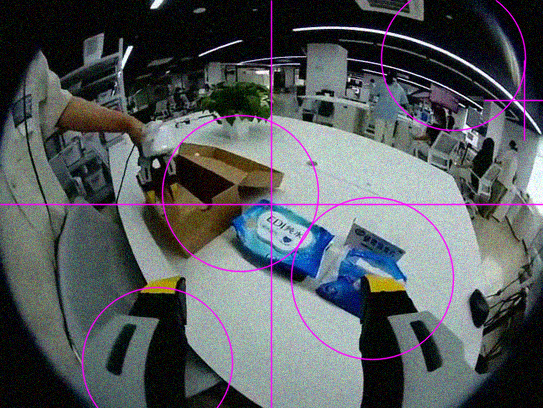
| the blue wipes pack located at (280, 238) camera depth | 12.2 inches |
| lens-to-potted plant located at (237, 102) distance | 27.9 inches |
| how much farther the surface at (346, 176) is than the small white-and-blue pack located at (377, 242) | 10.9 inches |
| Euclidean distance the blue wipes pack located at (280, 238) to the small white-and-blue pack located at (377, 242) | 7.0 inches |
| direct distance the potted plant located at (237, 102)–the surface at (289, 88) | 227.6 inches |
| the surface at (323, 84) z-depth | 178.6 inches |
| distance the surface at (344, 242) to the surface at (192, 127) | 49.1 inches |
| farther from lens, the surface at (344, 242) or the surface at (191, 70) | the surface at (191, 70) |
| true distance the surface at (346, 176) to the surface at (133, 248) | 25.3 inches |
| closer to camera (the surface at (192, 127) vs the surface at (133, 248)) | the surface at (133, 248) |
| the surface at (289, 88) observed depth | 208.6 inches |
